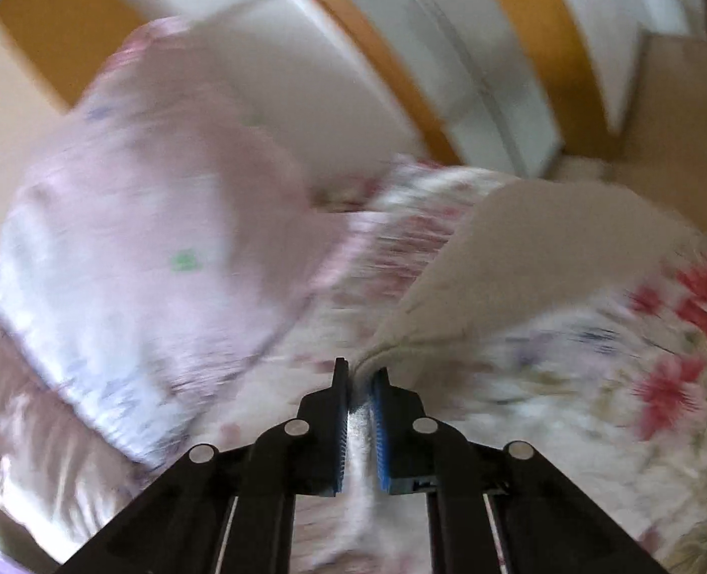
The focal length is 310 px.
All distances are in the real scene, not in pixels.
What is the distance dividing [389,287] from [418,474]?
0.149m

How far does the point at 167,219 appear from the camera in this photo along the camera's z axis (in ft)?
0.820

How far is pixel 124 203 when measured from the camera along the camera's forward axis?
22.9cm

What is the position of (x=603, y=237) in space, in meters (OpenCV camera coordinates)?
(0.127, -0.026, 0.118)

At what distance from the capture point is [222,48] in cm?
28.6

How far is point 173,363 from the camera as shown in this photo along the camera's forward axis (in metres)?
0.306

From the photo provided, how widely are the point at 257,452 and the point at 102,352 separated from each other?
32.4 centimetres

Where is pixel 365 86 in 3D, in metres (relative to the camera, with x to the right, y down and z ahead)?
(0.017, -0.319, 0.417)

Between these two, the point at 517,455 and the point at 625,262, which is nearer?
the point at 517,455

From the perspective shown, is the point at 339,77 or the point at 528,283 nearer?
the point at 528,283

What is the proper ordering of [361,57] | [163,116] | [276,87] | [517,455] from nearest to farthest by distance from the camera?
[517,455], [163,116], [276,87], [361,57]

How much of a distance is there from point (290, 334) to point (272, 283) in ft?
0.300

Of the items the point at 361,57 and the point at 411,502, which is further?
the point at 361,57

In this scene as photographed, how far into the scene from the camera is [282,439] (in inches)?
2.82

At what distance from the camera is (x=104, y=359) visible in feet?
0.855

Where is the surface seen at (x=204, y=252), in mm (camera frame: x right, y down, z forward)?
(-144, -34, 272)

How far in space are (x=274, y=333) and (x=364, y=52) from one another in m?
0.450

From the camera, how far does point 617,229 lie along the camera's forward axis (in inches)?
4.56

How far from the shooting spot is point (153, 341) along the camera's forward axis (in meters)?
0.283

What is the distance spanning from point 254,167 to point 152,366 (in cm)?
25.2

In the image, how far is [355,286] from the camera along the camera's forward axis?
0.754ft

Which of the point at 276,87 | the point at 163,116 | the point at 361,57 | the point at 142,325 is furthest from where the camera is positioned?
the point at 361,57

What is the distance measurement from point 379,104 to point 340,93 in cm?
6.9
